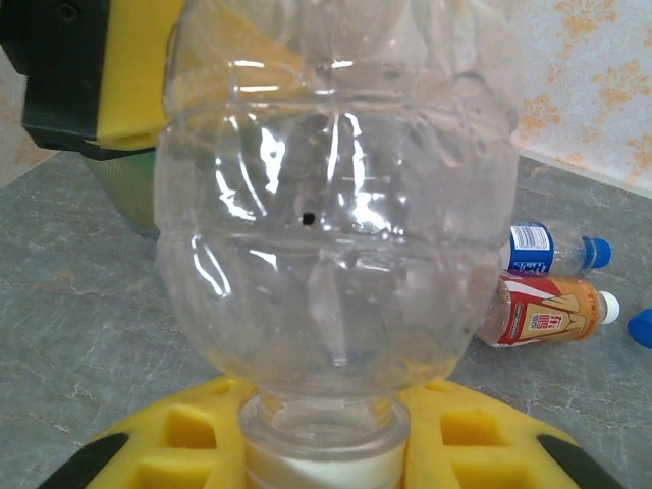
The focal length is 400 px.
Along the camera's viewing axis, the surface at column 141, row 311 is 36.7 centimetres out.
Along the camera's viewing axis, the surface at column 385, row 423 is 6.7 centimetres out.
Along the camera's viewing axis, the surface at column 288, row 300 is 6.6 centimetres out.
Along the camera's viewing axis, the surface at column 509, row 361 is 34.4 centimetres out.
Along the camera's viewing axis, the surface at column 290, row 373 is 6.6 centimetres out.
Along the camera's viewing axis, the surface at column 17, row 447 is 29.5 centimetres out.
